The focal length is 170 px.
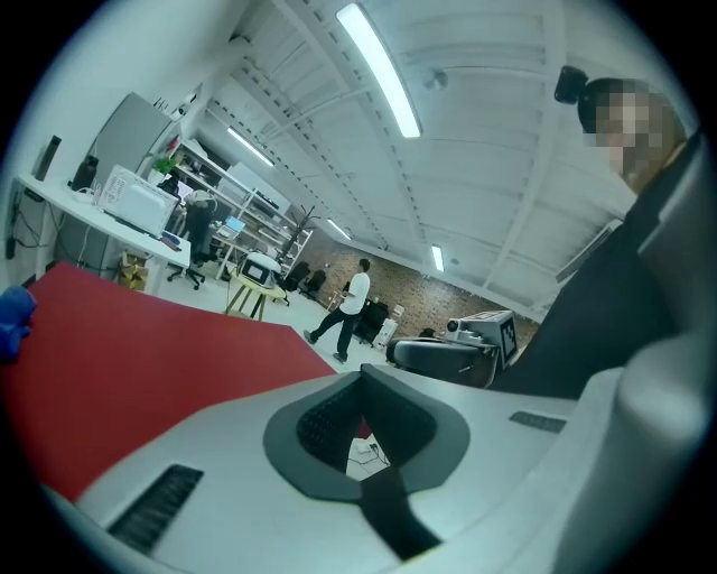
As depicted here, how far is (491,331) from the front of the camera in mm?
185

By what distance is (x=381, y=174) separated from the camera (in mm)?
2470

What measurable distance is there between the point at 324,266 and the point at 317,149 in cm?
422.0

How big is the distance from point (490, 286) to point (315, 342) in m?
4.450

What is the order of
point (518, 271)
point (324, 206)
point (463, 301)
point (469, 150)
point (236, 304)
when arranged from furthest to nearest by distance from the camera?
point (324, 206), point (463, 301), point (518, 271), point (236, 304), point (469, 150)

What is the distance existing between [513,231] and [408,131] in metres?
1.961

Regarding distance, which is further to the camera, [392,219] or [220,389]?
[392,219]

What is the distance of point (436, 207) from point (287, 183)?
156.37 inches

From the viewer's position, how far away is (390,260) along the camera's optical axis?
5354 millimetres

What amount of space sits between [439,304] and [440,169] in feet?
11.326

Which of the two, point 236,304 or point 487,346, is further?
point 236,304

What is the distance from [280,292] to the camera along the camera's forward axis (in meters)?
1.597

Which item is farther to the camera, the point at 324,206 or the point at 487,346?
the point at 324,206

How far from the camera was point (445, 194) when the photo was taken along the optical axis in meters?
2.178

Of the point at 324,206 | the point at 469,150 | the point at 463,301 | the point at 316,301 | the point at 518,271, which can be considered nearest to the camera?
the point at 469,150

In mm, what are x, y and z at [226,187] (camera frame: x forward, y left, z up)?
(3609, 3790, 2712)

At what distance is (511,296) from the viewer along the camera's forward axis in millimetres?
3588

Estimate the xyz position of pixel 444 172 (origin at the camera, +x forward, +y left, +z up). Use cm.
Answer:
(181.7, -105.8, 144.7)

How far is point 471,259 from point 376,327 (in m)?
2.867

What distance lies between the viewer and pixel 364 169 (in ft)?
8.359

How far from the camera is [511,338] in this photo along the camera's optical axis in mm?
182

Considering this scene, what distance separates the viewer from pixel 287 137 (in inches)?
94.40

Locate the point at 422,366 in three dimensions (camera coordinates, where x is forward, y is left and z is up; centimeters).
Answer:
(15.8, -6.2, -8.4)
